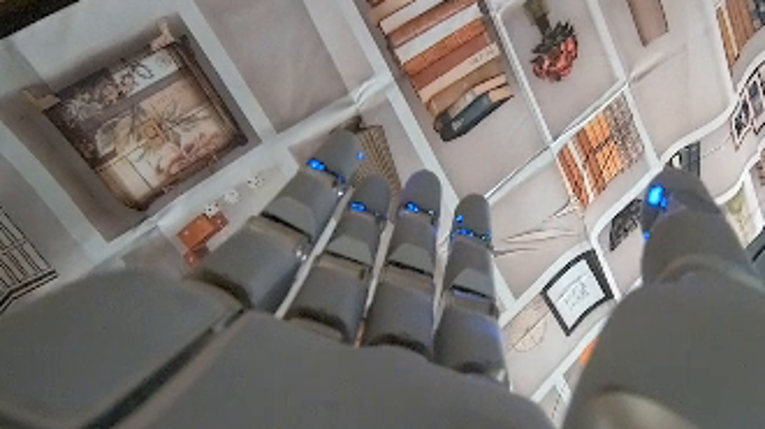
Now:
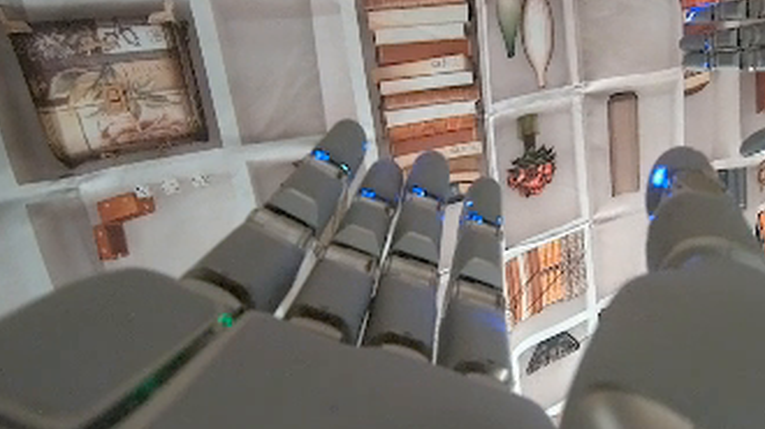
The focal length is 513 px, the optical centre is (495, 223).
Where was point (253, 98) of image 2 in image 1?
[271, 84]
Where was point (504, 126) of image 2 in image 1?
[513, 17]
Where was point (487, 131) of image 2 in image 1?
[498, 28]
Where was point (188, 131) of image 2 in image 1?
[227, 139]
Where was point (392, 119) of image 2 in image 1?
[404, 54]
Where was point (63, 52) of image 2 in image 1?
[93, 109]
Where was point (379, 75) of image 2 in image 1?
[376, 15]
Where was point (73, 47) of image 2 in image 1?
[99, 101]
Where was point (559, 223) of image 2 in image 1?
[598, 95]
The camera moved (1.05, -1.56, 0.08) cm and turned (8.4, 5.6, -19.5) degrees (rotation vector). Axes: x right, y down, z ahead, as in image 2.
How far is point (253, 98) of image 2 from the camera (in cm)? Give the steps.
Match in image 1: (271, 84)
Lens distortion: small, but non-square pixels can throw off triangulation
Depth by eye ≈ 55.6 cm
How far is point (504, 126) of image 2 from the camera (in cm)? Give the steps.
Match in image 1: (513, 17)
Lens distortion: small, but non-square pixels can throw off triangulation
Depth by eye ≈ 72.9 cm
